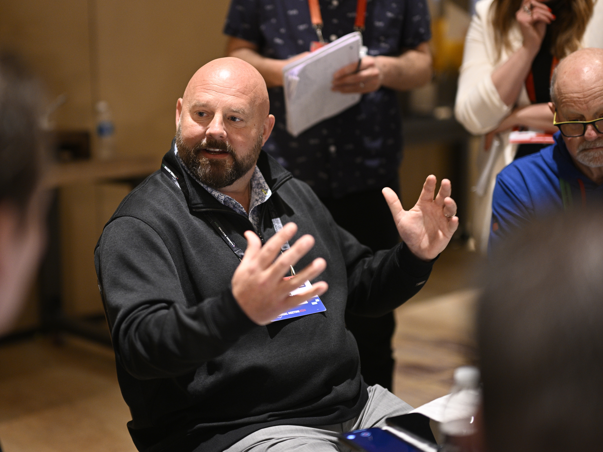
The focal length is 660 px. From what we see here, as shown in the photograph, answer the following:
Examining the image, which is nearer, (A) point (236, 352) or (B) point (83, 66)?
(A) point (236, 352)

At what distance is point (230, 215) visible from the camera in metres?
1.73

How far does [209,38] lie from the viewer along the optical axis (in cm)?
445

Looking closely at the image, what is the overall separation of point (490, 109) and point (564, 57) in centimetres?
30

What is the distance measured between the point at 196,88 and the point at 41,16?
2.64 m

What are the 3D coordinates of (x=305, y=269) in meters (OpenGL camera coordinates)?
(0.01, -0.08, -1.25)

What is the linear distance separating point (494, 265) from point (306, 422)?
989mm

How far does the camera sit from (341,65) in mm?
2321

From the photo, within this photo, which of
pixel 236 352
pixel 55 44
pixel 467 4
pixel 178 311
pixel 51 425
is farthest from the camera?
pixel 467 4

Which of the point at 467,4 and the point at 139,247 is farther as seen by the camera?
the point at 467,4

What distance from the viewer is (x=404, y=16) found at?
8.50 ft

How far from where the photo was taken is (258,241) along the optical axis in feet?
4.15

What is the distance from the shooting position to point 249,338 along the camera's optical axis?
1.60 m

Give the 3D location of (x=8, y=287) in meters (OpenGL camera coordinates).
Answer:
(-0.34, -0.07, -0.77)

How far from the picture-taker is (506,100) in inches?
93.6

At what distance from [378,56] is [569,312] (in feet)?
6.38

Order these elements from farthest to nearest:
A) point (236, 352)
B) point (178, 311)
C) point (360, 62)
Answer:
point (360, 62) > point (236, 352) > point (178, 311)

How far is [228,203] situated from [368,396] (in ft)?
2.13

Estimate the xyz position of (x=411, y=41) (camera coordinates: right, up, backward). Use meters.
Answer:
(0.43, 0.73, -2.61)

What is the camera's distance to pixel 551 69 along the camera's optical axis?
2363 mm

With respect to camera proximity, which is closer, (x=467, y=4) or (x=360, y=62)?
(x=360, y=62)

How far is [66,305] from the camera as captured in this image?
4.29 meters

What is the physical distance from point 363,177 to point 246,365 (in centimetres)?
117
